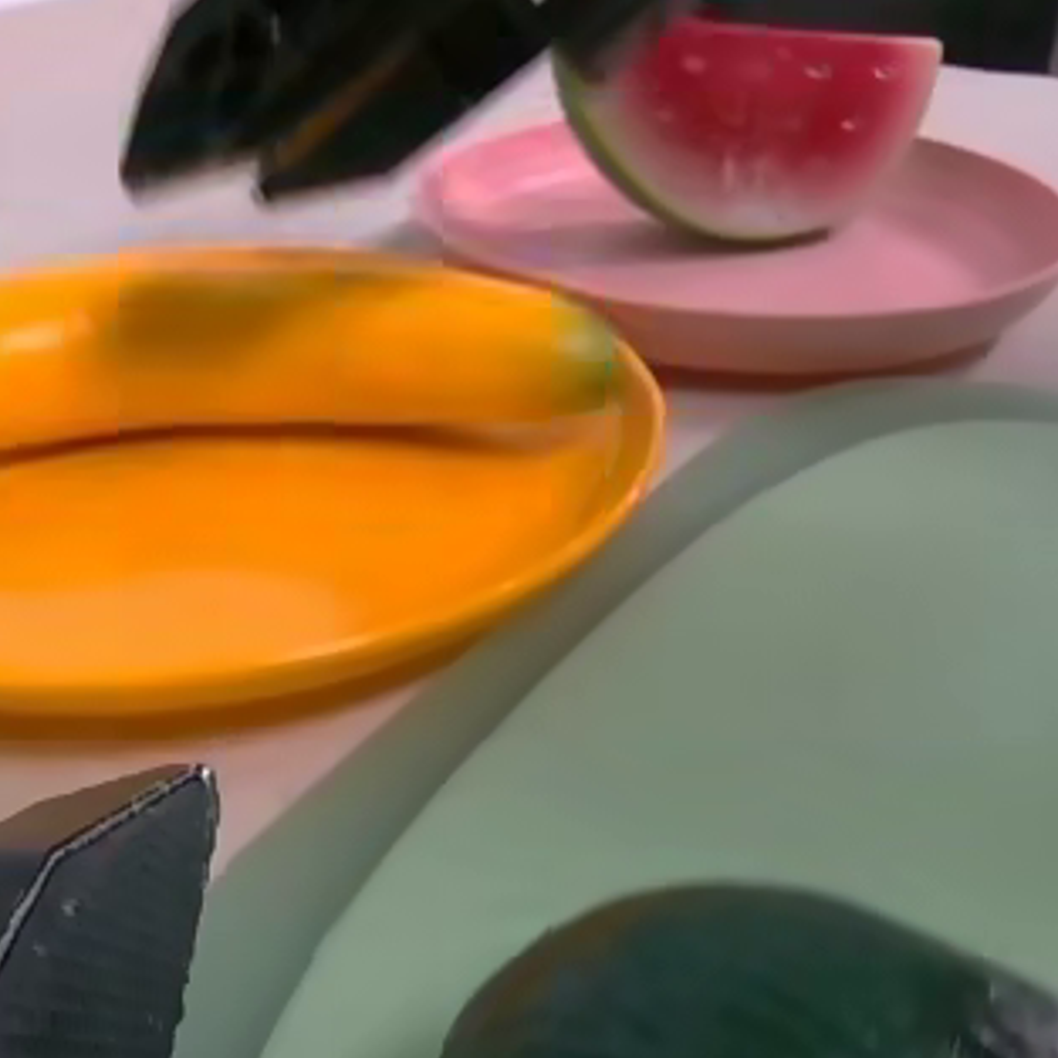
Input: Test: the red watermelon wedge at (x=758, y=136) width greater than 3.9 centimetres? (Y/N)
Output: Y
